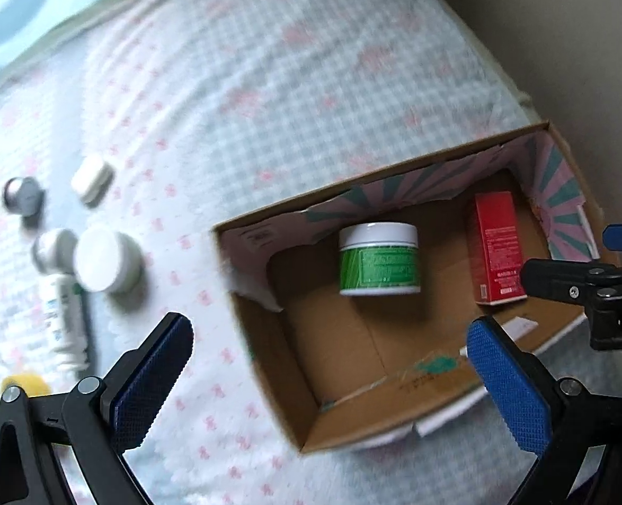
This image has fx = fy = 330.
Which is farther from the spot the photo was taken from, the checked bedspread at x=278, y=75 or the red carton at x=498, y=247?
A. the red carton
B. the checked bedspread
B. the checked bedspread
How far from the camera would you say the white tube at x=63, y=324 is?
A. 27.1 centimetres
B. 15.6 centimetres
A. 27.1 centimetres
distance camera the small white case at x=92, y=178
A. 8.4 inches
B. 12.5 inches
B. 12.5 inches
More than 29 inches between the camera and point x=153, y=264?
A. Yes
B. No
B. No
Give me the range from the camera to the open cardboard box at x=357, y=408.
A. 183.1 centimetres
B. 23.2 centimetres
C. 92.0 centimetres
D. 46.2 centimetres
B. 23.2 centimetres
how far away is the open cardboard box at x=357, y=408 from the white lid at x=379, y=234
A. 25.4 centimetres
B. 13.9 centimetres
B. 13.9 centimetres
